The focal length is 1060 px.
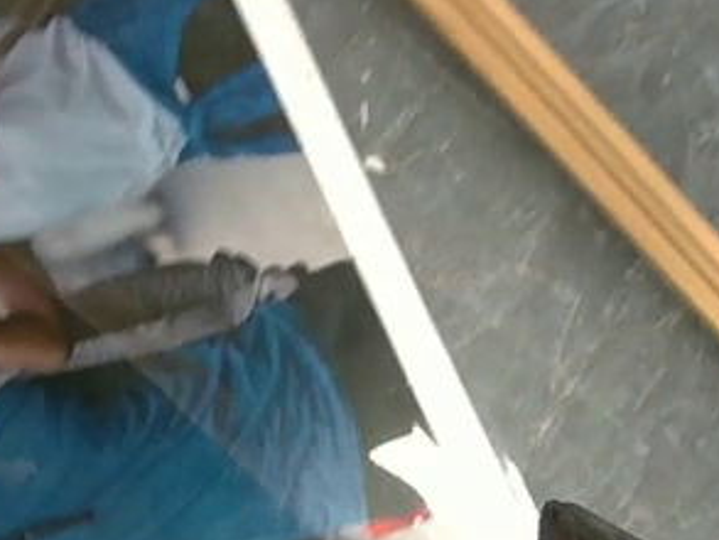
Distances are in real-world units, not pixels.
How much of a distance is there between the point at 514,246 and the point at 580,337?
41 millimetres

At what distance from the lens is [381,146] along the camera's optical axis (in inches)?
14.76

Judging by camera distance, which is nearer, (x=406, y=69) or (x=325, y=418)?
(x=325, y=418)

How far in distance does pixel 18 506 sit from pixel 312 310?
11.4 cm

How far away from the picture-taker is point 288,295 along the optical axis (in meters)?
0.351

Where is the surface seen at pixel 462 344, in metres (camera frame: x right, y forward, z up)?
(0.035, 0.375, -0.027)

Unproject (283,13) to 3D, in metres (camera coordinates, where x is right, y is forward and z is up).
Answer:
(-0.027, 0.365, 0.085)

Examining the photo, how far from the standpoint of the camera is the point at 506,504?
368mm

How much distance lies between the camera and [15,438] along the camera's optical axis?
0.314 metres

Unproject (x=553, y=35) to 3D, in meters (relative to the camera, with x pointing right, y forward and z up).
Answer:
(0.068, 0.405, 0.083)

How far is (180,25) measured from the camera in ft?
1.152

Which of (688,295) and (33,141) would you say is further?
(688,295)

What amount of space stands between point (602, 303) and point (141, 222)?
16.9 cm

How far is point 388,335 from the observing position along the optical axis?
36.1cm

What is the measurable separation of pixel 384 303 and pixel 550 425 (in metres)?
0.077

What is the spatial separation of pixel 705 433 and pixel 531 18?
0.539 feet

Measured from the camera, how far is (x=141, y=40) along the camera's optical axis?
34.6 centimetres

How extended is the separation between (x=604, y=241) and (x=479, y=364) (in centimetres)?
6.7

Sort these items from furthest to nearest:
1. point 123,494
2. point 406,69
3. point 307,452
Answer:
point 406,69 > point 307,452 > point 123,494

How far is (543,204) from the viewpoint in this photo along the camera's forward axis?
0.393 metres

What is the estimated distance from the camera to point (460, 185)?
383 mm

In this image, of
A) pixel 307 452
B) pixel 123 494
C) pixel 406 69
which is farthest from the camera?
pixel 406 69
